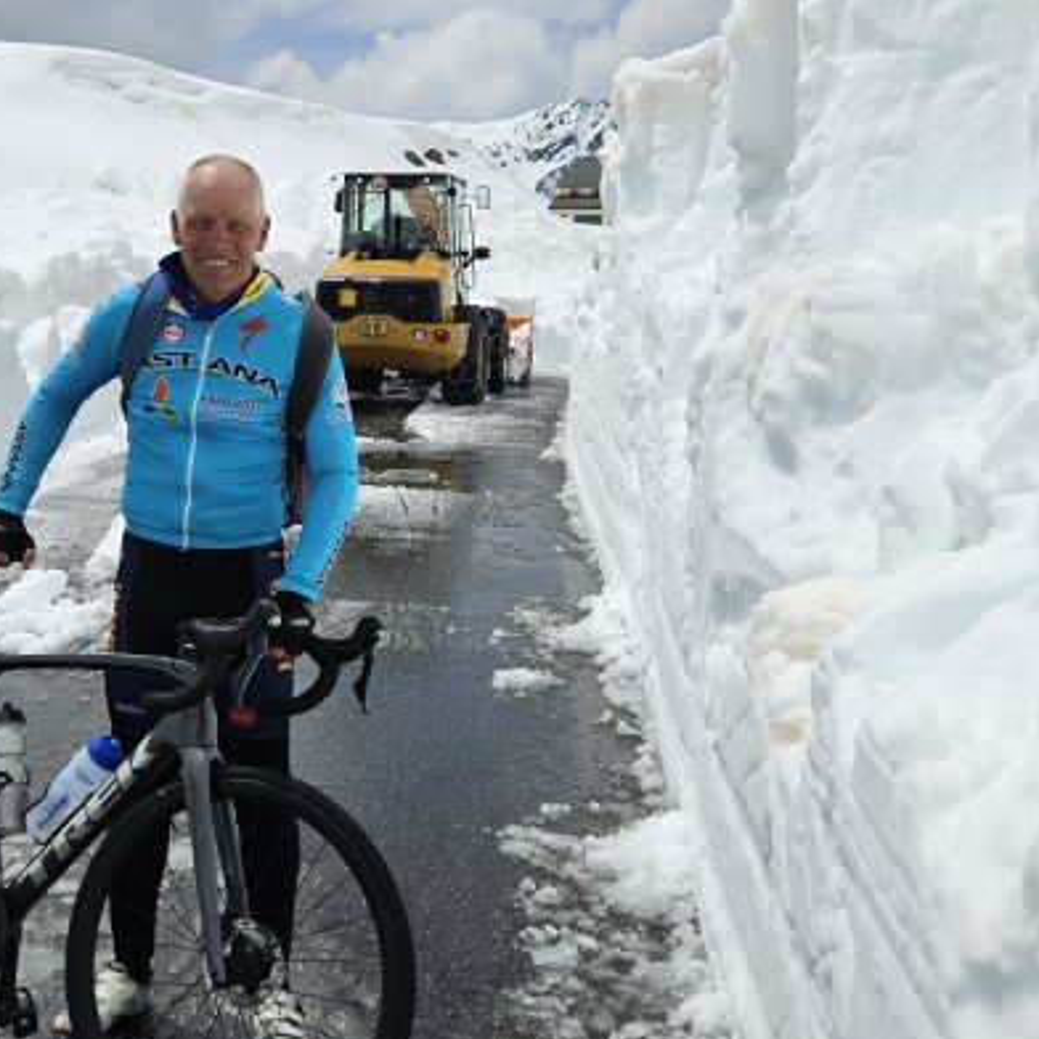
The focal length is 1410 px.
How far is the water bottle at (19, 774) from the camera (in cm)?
355.9
